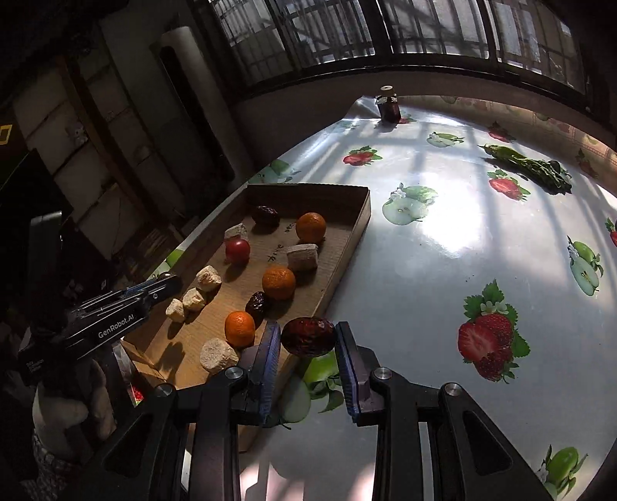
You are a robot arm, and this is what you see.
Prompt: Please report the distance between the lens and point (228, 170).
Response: Looks like 177.3 cm.

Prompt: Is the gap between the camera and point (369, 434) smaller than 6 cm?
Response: no

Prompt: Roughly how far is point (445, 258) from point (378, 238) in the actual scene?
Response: Roughly 7.8 cm in a straight line.

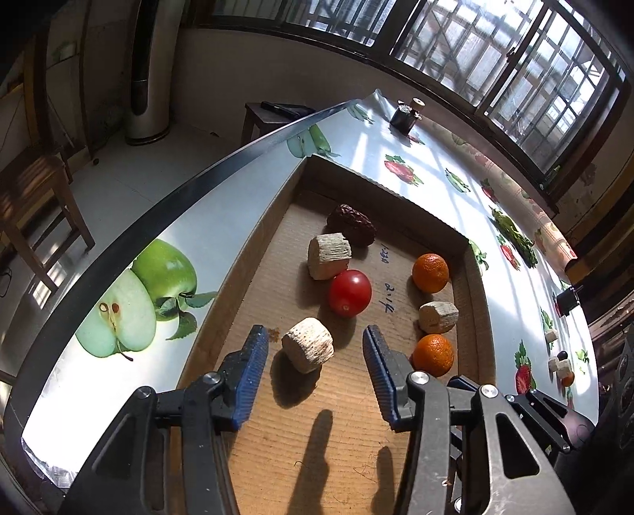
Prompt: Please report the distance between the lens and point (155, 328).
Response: Looks like 11.9 cm.

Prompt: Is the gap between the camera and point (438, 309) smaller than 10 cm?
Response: no

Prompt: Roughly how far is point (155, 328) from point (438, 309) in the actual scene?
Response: Roughly 20.0 cm in a straight line.

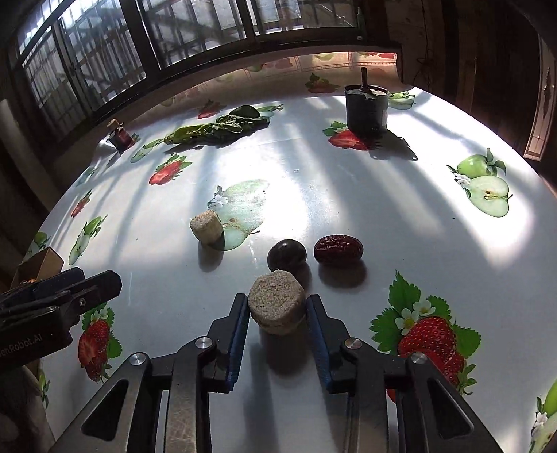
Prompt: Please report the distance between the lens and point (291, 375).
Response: Looks like 10.6 cm.

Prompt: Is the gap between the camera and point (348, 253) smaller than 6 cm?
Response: no

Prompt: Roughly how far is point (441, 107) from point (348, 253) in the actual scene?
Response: Roughly 33.1 cm in a straight line.

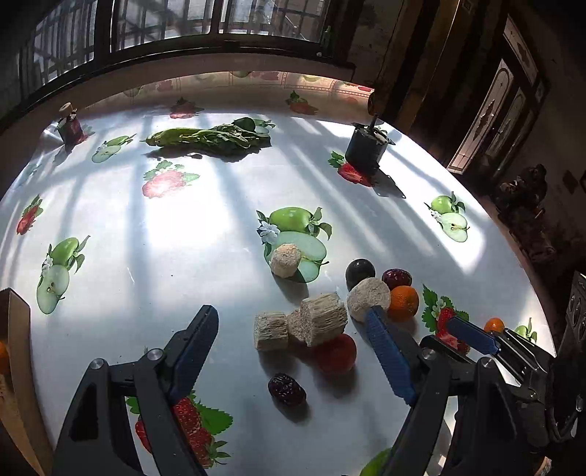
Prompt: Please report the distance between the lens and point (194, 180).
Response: Looks like 24.5 cm.

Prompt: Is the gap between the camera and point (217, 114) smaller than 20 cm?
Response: no

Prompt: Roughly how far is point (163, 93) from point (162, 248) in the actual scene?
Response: Roughly 42.7 cm in a straight line.

